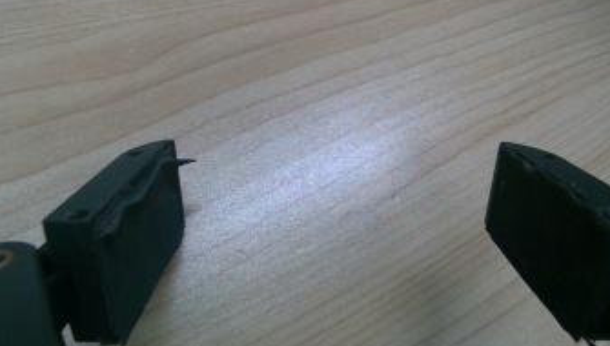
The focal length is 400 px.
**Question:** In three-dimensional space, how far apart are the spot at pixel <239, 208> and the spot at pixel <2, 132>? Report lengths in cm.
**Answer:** 6.5 cm

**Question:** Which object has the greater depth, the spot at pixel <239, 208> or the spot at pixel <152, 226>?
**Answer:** the spot at pixel <239, 208>

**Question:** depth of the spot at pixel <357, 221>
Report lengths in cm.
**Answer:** 11.7 cm

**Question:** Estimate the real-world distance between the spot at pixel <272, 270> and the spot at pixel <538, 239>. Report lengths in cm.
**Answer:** 6.3 cm

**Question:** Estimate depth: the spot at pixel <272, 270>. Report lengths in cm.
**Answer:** 10.6 cm

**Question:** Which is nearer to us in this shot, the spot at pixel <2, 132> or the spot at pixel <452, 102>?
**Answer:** the spot at pixel <2, 132>

